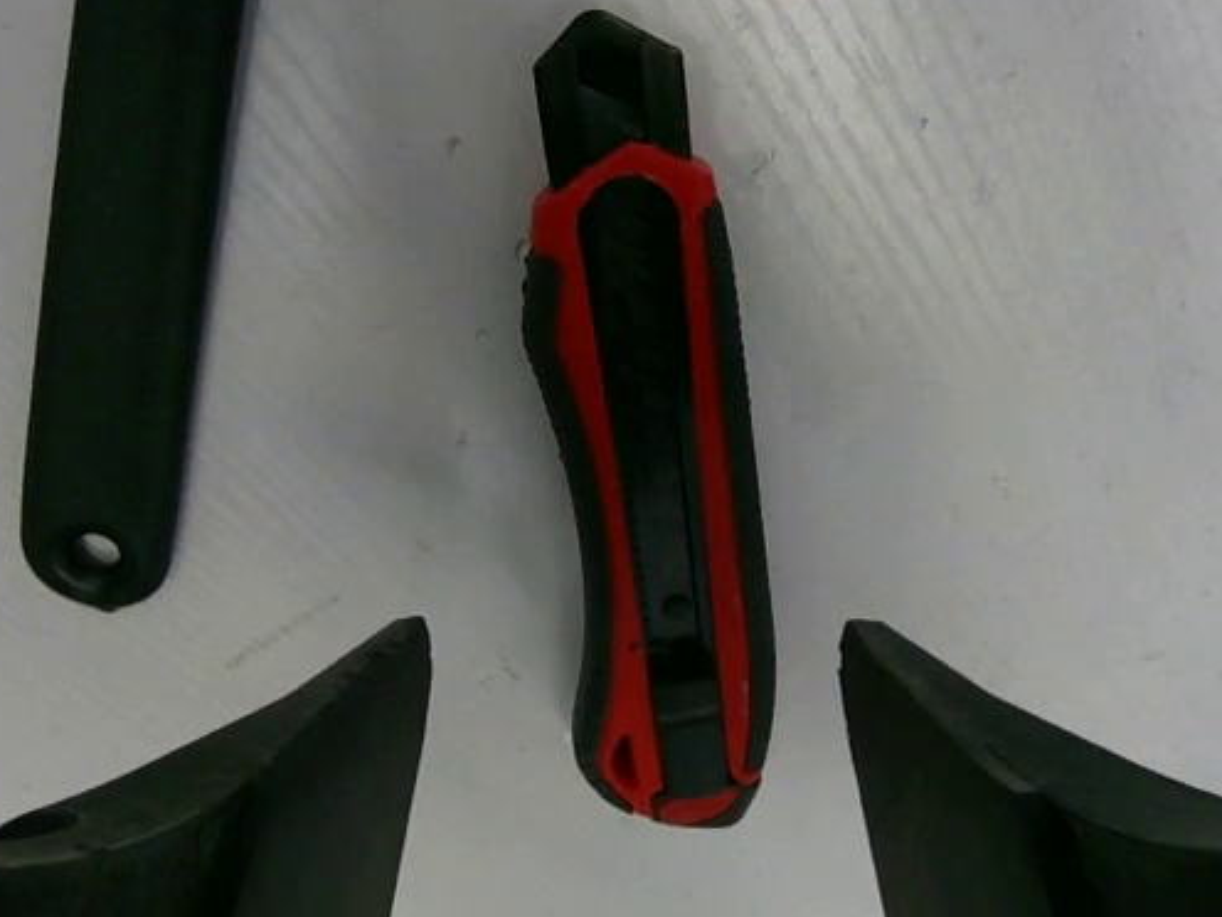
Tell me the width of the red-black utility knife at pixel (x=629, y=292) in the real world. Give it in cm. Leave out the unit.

3.1

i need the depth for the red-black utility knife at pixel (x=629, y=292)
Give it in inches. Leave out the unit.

5.5

